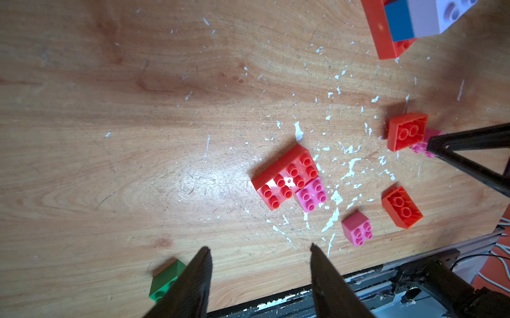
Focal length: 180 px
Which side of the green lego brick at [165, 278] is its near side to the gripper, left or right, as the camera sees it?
right
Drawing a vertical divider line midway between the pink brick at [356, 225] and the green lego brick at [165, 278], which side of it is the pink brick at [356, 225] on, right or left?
right
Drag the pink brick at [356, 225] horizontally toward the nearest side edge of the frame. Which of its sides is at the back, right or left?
left
